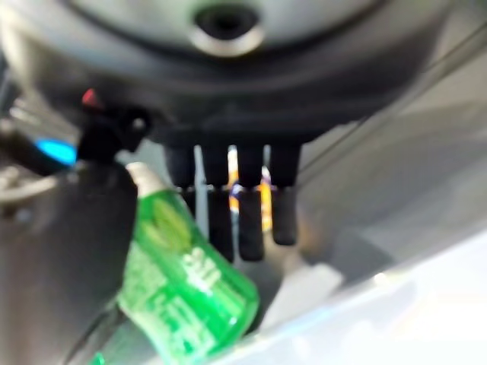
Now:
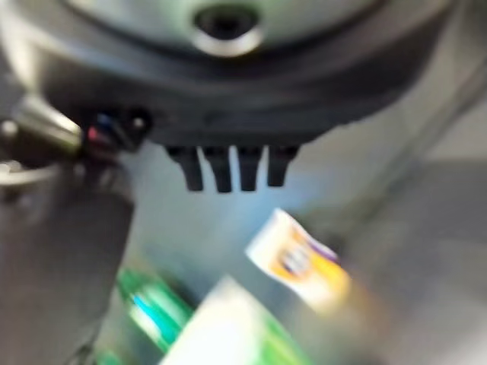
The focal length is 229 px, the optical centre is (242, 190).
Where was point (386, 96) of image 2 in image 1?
on the gripper
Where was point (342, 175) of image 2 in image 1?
hidden
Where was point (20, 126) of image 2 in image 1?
moved
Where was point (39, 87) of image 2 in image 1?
on the gripper
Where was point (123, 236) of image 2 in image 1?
on the gripper
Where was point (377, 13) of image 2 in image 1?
on the gripper
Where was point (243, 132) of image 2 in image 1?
on the gripper
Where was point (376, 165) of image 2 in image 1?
hidden
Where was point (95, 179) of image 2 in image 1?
on the gripper
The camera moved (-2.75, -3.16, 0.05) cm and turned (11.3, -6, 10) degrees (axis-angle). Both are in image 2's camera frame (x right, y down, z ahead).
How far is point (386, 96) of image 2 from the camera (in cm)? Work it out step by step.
In image 1: it moves with the camera, so can't triangulate
Depth ≈ 5.5 cm
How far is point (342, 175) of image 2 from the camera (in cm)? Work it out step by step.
In image 1: hidden, so can't triangulate
Depth ≈ 27.3 cm
